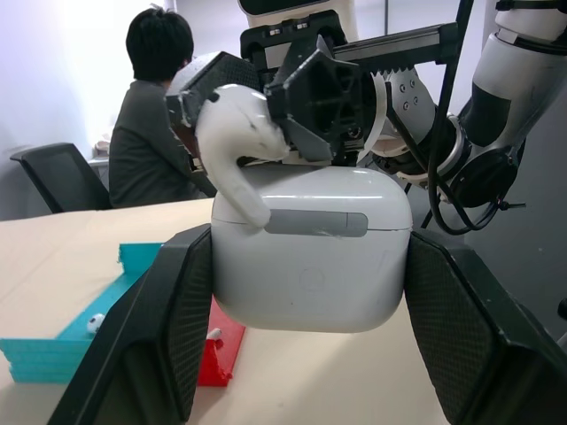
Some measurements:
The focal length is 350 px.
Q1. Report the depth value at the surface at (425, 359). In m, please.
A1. 0.080 meters from the camera.

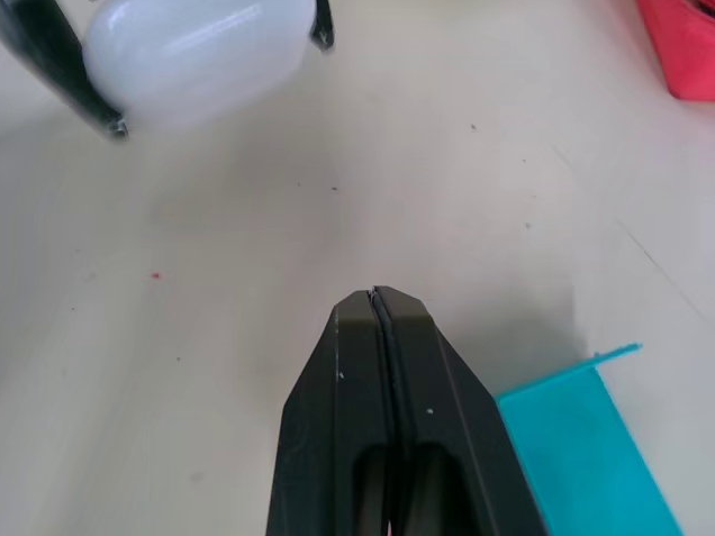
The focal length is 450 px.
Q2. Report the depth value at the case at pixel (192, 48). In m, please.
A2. 0.092 meters from the camera.

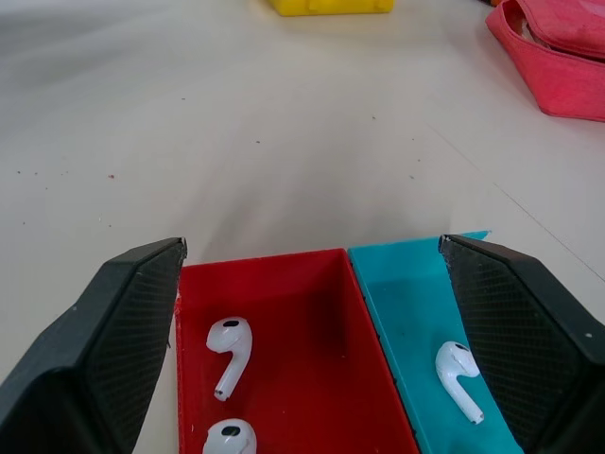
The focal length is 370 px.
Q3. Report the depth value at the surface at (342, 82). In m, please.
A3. 0.314 meters from the camera.

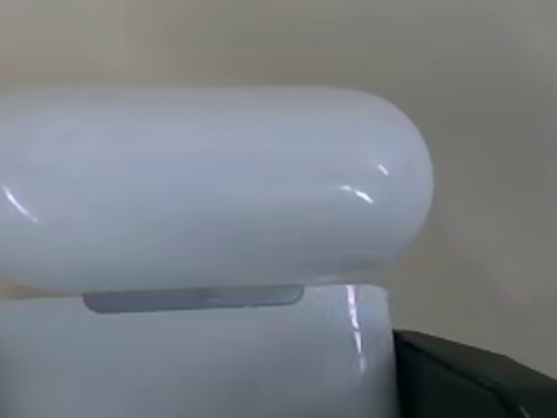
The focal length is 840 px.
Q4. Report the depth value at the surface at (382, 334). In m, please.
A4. 0.091 meters from the camera.

